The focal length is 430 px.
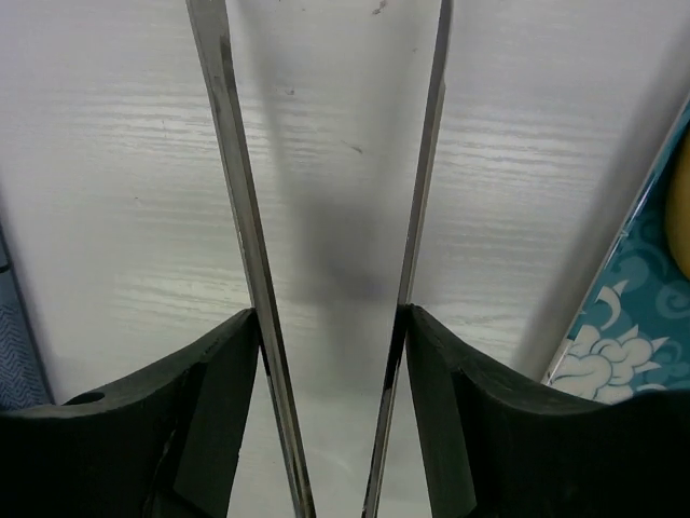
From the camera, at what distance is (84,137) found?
0.174 m

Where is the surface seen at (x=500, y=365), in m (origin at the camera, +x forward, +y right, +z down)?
(0.094, 0.034, 0.023)

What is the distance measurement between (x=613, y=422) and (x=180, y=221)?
0.174 m

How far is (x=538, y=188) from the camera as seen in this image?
0.553 ft

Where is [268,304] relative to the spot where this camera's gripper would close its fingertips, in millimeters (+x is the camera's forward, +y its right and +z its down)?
(38, -29, 0)

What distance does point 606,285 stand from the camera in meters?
0.173

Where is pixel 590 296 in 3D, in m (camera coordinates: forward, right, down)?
(0.175, 0.101, 0.014)

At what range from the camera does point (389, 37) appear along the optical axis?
0.159 meters

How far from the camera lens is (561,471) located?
49 millimetres

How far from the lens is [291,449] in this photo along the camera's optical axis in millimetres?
207

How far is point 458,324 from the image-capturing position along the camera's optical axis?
0.185 metres

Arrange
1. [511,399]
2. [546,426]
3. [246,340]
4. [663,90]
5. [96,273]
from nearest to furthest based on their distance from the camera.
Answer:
[546,426]
[511,399]
[246,340]
[663,90]
[96,273]

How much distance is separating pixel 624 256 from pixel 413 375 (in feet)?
0.342

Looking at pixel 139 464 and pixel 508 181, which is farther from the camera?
pixel 508 181

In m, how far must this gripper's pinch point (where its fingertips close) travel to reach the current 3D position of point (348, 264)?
0.038

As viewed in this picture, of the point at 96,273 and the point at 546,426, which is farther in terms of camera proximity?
the point at 96,273

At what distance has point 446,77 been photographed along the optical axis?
0.528 feet

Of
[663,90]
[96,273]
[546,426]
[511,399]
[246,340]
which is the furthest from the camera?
[96,273]

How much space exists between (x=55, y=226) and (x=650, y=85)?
0.247m

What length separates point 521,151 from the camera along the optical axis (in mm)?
166

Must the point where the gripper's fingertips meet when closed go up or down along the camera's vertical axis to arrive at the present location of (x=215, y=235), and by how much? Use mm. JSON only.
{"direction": "up", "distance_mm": 30}

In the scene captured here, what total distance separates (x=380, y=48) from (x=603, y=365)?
0.528ft

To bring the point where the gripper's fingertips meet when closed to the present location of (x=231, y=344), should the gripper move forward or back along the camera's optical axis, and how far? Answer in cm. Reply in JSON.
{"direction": "back", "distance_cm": 3.6}

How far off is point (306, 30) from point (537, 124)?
95 millimetres

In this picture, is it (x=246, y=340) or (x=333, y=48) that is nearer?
(x=246, y=340)

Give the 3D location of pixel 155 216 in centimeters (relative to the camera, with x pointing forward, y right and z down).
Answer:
(18.1, -8.2, -1.9)

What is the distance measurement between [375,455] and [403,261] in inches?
3.83
